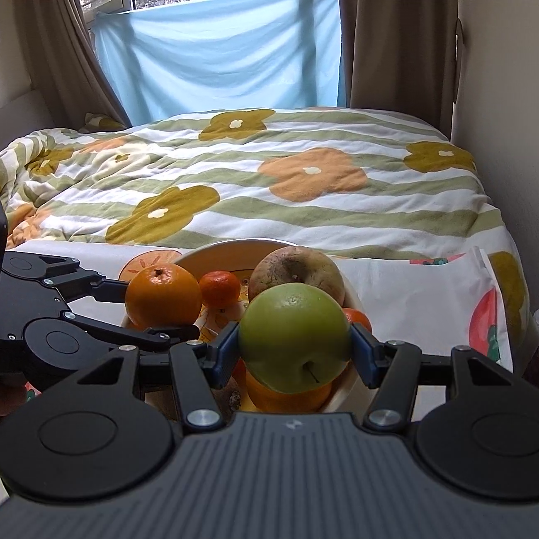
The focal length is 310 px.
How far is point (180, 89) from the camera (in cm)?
135.8
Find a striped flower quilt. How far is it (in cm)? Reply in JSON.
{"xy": [289, 183], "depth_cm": 75.6}
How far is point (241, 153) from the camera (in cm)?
89.9
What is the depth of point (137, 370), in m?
0.075
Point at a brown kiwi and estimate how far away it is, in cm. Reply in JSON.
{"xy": [229, 396], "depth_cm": 18.1}
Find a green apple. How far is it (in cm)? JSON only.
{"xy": [295, 338], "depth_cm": 11.8}
